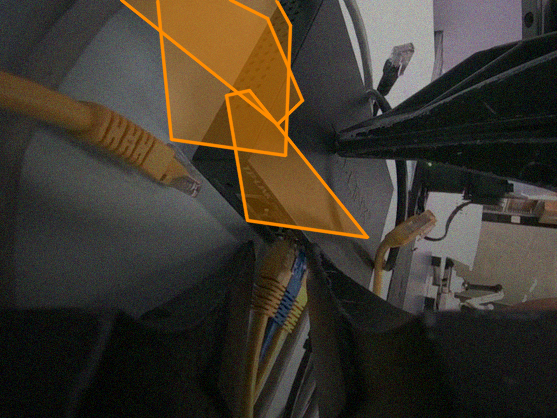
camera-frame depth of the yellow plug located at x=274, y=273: 14cm
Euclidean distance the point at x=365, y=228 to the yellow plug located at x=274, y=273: 9cm
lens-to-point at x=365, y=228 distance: 22cm
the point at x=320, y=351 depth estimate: 10cm
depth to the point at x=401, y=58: 21cm
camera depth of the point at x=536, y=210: 280cm
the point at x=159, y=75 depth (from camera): 11cm
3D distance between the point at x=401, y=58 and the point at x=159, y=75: 16cm
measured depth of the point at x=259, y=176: 12cm
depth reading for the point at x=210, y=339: 7cm
